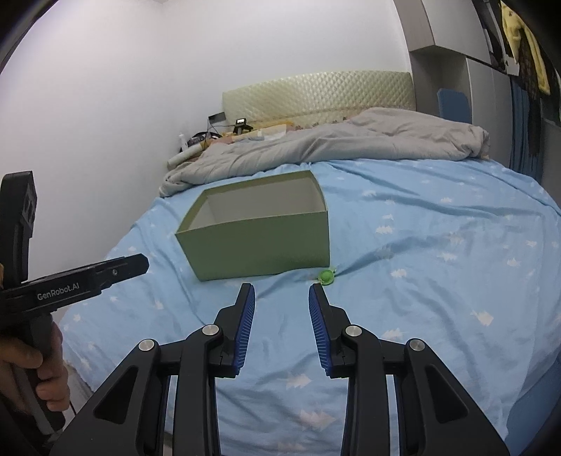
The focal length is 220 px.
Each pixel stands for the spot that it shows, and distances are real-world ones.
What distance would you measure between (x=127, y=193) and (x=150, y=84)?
0.95 metres

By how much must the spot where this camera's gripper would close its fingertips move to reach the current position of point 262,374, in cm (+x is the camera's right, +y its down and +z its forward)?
(-1.8, 11.9, 7.1)

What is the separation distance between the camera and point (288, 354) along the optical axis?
0.730 feet

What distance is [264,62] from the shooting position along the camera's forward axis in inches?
57.01

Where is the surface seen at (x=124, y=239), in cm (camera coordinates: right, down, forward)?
(-53.8, 1.8, 61.4)

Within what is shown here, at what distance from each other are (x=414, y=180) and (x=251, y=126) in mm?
1526

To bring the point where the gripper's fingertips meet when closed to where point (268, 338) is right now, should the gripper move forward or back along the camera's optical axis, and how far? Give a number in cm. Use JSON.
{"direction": "forward", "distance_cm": 11.8}

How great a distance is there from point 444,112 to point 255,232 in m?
1.73

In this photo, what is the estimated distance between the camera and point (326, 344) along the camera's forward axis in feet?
0.24

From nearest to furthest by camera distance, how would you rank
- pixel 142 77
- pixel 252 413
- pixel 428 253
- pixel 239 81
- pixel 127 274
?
pixel 127 274, pixel 252 413, pixel 428 253, pixel 142 77, pixel 239 81

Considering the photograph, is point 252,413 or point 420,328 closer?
point 252,413

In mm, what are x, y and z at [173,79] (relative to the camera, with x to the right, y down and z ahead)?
(-997, -1465, 1478)

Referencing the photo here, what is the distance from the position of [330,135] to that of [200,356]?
34.23 inches

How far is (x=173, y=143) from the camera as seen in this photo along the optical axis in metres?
1.59

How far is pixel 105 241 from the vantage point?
0.92m

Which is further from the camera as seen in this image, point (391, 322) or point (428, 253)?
point (428, 253)

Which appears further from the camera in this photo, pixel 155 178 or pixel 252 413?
pixel 155 178

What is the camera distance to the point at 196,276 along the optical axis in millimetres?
361

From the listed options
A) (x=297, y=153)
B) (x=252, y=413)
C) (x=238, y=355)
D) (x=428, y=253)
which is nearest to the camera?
(x=238, y=355)

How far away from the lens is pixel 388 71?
50.35 inches

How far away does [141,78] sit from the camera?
1067 mm

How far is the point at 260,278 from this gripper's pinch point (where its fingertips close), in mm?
225

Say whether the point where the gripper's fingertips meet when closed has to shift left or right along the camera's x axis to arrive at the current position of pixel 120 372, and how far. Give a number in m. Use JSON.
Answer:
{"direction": "left", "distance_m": 0.055}

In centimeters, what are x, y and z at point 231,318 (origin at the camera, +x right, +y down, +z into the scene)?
(-2.0, 3.7, 8.7)

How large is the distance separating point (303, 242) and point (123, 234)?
1.23m

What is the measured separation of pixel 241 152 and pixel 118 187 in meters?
0.79

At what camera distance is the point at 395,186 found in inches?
20.20
